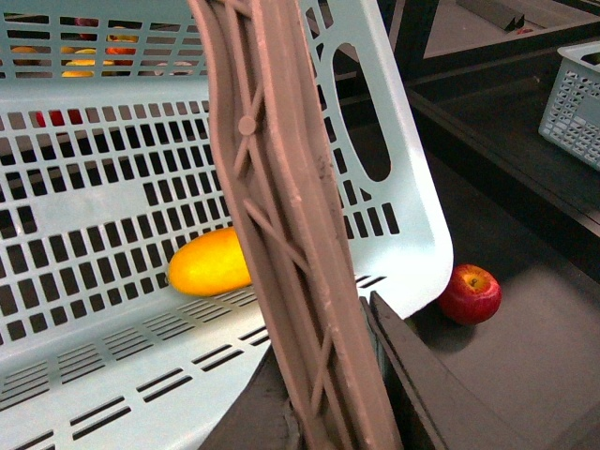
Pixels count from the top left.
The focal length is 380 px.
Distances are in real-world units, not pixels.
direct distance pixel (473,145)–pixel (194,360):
26.8 in
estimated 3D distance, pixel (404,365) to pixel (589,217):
27.6 in
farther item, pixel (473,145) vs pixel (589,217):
pixel (473,145)
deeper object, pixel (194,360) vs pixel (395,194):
pixel (395,194)
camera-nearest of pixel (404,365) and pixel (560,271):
pixel (404,365)
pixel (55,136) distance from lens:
12.2 in
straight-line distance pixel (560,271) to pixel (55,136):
26.7 in
